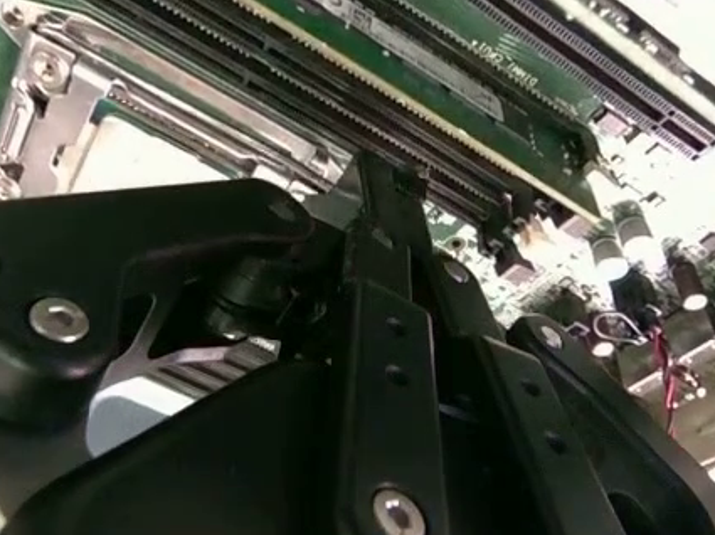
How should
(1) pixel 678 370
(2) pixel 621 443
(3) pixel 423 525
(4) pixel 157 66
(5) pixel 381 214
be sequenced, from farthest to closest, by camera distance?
(1) pixel 678 370 > (4) pixel 157 66 > (5) pixel 381 214 > (2) pixel 621 443 > (3) pixel 423 525

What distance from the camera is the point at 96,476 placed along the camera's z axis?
0.202ft

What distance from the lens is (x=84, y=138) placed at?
0.535 feet

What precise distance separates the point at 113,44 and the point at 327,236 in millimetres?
75

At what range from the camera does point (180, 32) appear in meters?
0.144

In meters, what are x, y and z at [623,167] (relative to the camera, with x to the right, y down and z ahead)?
(0.065, -0.025, 0.165)

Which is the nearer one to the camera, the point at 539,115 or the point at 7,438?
the point at 7,438

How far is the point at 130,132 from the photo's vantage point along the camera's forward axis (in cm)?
16.1

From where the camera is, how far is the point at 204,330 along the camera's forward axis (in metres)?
0.105

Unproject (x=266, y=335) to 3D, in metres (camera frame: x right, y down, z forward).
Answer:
(-0.015, 0.011, 0.111)

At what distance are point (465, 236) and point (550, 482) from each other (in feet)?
0.371

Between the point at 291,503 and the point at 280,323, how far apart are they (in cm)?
4.5

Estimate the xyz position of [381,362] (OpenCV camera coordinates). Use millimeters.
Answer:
(3, 12, 84)

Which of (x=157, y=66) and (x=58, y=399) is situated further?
(x=157, y=66)

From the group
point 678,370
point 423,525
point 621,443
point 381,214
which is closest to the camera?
point 423,525

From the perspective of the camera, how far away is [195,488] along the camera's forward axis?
66 millimetres

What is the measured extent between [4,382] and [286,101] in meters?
0.103

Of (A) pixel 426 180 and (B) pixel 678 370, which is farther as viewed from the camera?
(B) pixel 678 370

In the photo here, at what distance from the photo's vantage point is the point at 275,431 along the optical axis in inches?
3.00

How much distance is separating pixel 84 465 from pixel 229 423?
16mm

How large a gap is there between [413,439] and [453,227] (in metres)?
0.115

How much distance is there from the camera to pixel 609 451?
103 mm

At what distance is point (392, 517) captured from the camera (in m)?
0.065
